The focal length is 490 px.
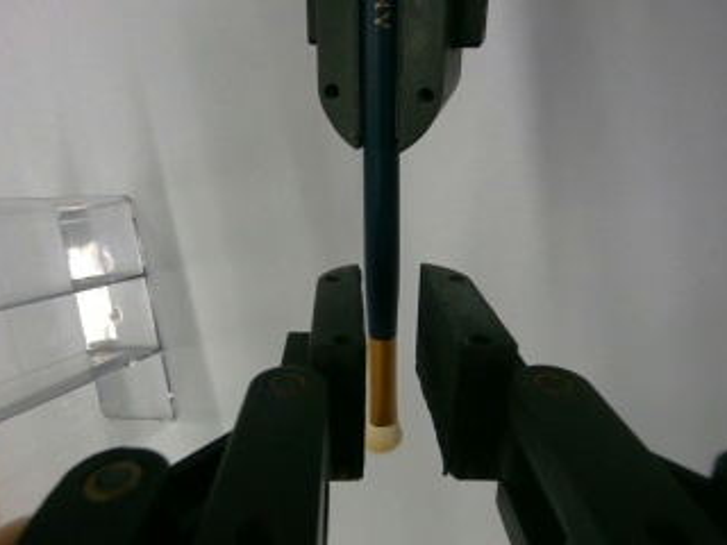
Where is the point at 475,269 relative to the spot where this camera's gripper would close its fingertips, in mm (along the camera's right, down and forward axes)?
(40, -9, 89)

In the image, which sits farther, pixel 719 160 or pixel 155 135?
pixel 155 135

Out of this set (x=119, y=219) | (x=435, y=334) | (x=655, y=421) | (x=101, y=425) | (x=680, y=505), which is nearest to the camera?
(x=680, y=505)

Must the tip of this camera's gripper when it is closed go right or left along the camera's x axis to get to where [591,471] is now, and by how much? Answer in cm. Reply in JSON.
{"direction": "right", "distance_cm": 1.9}

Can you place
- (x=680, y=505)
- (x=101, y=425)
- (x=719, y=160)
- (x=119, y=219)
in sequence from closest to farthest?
(x=680, y=505)
(x=719, y=160)
(x=101, y=425)
(x=119, y=219)

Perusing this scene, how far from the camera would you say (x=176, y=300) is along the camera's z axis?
25.9 centimetres

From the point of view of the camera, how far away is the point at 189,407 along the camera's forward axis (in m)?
0.27

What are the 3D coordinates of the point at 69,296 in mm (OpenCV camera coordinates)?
(-132, 11, 216)

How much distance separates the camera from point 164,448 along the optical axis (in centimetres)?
28.1

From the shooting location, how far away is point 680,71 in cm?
16.8

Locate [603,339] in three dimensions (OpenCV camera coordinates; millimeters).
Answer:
(92, 26, 191)

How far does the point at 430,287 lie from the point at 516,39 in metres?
0.14

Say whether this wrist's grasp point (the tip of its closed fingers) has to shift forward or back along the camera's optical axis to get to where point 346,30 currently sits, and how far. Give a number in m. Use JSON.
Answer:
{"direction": "back", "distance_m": 0.023}

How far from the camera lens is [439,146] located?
19.9 centimetres

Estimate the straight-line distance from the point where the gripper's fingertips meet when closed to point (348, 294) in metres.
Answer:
0.03

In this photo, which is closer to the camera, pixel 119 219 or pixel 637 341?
pixel 637 341

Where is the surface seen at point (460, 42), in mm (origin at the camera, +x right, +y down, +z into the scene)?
(18, -44, 93)

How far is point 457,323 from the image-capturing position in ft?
0.24

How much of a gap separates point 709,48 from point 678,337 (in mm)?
99

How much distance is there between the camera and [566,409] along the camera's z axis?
0.06 metres

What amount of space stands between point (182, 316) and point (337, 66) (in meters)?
0.20

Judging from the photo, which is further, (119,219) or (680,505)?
(119,219)

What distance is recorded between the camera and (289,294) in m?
0.23

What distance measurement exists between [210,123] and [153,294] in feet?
0.32

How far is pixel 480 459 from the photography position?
0.07m

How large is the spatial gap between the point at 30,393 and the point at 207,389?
0.09 meters

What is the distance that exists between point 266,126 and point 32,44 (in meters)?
0.15
